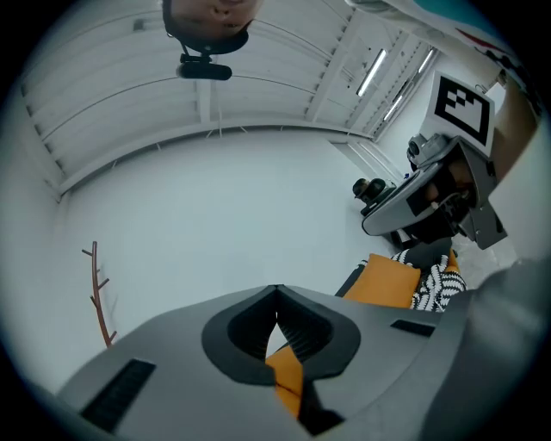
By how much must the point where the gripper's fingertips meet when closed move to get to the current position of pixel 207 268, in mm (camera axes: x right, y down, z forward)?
(-393, 209, 554)

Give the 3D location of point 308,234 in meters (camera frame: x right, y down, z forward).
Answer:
(0.255, 0.100, 0.995)

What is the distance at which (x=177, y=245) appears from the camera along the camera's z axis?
26.02 inches

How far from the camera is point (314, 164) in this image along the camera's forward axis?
1.529m

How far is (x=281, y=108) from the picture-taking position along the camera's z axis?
5.226ft

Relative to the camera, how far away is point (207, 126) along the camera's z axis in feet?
3.647

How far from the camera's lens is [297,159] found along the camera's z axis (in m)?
1.471

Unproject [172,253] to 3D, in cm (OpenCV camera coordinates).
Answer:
(-60.2, 18.5, 63.0)

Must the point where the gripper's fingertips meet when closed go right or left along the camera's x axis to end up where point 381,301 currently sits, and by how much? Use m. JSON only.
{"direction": "right", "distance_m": 0.539}

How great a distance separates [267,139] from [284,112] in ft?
2.375

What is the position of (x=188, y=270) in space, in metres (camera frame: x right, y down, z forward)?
(-0.485, 0.268, 0.622)

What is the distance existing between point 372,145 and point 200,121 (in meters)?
5.381

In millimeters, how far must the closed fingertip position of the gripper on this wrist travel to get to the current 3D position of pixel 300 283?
780

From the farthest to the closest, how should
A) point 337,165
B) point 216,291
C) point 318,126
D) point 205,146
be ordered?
point 318,126 → point 337,165 → point 205,146 → point 216,291

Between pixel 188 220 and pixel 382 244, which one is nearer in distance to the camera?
pixel 188 220

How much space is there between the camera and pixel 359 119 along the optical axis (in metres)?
2.769

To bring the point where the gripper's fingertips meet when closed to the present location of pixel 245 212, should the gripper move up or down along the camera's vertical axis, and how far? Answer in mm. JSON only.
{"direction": "up", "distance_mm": 123}

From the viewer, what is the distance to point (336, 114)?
7.518 feet

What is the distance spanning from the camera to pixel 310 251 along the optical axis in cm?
92.6

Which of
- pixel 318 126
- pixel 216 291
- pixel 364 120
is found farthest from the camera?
pixel 364 120

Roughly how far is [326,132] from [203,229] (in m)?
3.068

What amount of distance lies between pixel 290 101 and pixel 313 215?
6.073 ft

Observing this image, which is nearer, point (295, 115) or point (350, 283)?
point (350, 283)

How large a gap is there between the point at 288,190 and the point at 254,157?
0.529 metres

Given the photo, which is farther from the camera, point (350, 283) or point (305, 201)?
point (305, 201)

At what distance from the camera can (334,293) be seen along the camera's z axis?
82.6 cm

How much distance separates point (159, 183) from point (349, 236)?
170.0 centimetres
